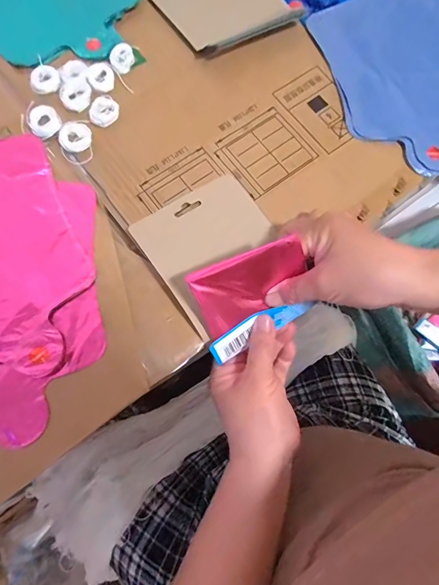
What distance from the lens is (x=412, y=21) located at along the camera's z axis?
43.7cm

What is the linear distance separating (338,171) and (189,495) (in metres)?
0.42

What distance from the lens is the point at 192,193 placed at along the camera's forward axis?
0.35 meters

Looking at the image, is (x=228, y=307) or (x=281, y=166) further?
(x=281, y=166)

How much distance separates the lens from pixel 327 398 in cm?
50.2

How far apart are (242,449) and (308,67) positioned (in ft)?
1.28

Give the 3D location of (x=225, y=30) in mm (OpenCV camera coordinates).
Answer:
(6, -287, 412)

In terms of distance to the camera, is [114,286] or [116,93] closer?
[114,286]

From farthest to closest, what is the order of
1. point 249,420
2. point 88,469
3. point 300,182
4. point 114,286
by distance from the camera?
point 88,469 > point 300,182 > point 114,286 > point 249,420

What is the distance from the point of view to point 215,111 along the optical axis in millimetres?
382

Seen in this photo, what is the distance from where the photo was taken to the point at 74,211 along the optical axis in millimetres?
343

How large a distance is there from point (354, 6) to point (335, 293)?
382mm

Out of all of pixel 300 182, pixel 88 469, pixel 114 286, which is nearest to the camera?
pixel 114 286

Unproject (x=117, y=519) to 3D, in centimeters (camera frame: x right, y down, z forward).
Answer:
(-12.3, 27.3, 45.3)

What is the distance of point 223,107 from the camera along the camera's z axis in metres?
0.39

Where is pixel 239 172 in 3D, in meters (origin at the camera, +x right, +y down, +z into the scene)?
(0.019, -0.117, 0.365)

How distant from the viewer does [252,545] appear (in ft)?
0.82

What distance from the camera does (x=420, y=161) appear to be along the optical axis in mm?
376

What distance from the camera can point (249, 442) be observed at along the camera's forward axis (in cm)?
28.4

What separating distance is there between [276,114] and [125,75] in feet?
0.53

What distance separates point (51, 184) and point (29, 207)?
30 millimetres

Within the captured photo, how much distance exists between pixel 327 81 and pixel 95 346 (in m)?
0.36

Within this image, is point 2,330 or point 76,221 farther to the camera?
point 76,221
